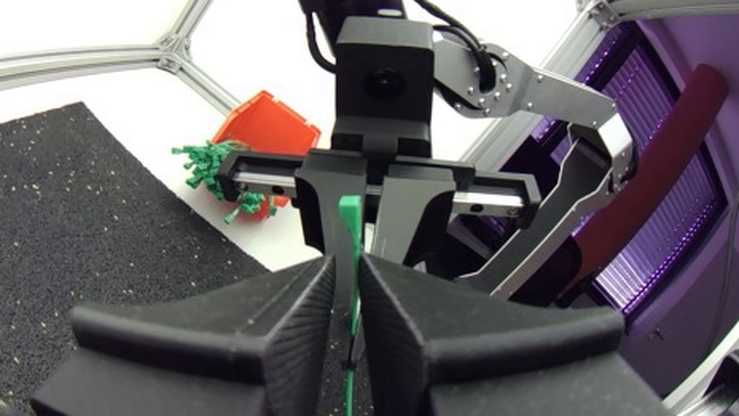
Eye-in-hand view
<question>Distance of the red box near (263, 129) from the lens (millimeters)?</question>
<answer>655 millimeters from the camera.</answer>
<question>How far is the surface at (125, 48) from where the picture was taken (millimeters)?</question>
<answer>It's roughly 549 millimeters from the lens.</answer>
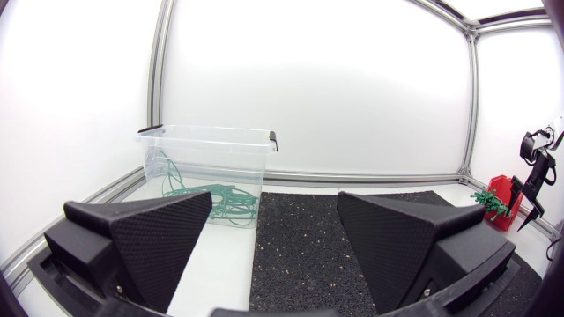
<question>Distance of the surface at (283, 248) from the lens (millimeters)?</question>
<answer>300 millimeters from the camera.</answer>
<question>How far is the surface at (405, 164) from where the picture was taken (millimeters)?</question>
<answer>It's roughly 650 millimeters from the lens.</answer>
